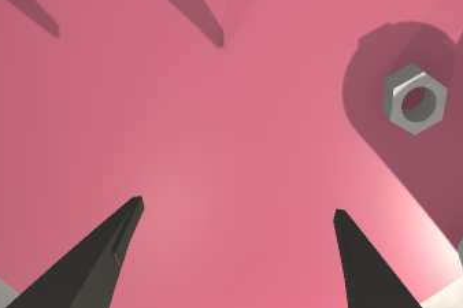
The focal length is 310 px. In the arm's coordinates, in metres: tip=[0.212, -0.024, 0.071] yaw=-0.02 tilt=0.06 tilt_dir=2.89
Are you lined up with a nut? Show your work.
Nut: at (423, 110)
Going straight down, the gripper lands at: (251, 146)
Error right in the picture: about 0.098 m
Error up in the picture: about 0.039 m
Picture right, in the arm's axes = (cos(yaw), sin(yaw)) = (cos(-0.02), sin(-0.02)) = (1.000, -0.020)
Picture up, in the arm's axes = (-sin(yaw), cos(yaw)) = (0.020, 1.000)
Move = error right * picture right + error up * picture up = 0.098 * (1.000, -0.020) + 0.039 * (0.020, 1.000) = (0.099, 0.037) m
New position = tip + move = (0.212, -0.024) + (0.099, 0.037) = (0.311, 0.013) m
Length of the move = sqrt(0.099^2 + 0.037^2) = 0.106 m
Lined up (within 0.02 m)? 0.106 >= 0.02, so no
